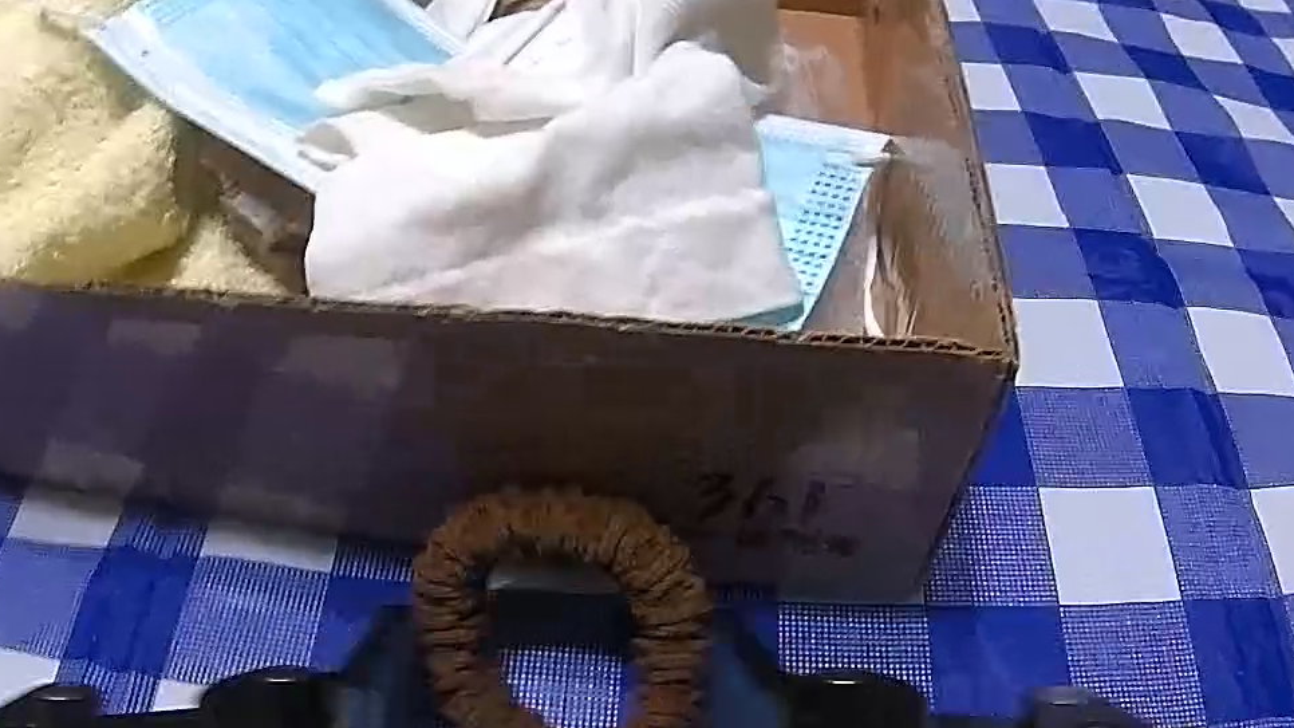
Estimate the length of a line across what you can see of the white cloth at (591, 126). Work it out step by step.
Real size ≈ 9.2 cm
Endpoints: (304, 148), (761, 114)
Apparent size = sqrt((761 - 304)^2 + (148 - 114)^2) = 458 px
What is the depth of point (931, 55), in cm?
18.0
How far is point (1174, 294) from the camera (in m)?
0.221
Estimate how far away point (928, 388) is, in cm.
12.9
